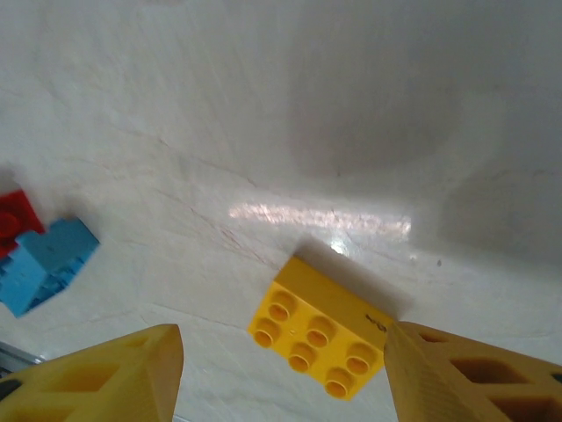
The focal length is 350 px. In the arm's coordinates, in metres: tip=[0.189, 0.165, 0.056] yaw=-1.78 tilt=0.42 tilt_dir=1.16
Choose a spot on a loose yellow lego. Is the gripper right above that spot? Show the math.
Loose yellow lego: pixel (320, 338)
Going straight down, the gripper lands at: (330, 262)
Offset right in the picture ≈ 0.002 m
Offset up in the picture ≈ -0.022 m
Picture right, in the arm's axes = (cos(yaw), sin(yaw)) = (cos(-1.78), sin(-1.78)) = (-0.208, -0.978)
Picture up, in the arm's axes = (-sin(yaw), cos(yaw)) = (0.978, -0.208)
Move = offset right * picture right + offset up * picture up = 0.002 * (-0.208, -0.978) + (-0.022) * (0.978, -0.208) = (-0.022, 0.003) m
Goal = tip + move = (0.189, 0.165) + (-0.022, 0.003) = (0.167, 0.168) m
Length of the move = sqrt((-0.022)^2 + 0.003^2) = 0.022 m
Lined up (within 0.02 m)? 0.022 >= 0.02, so no
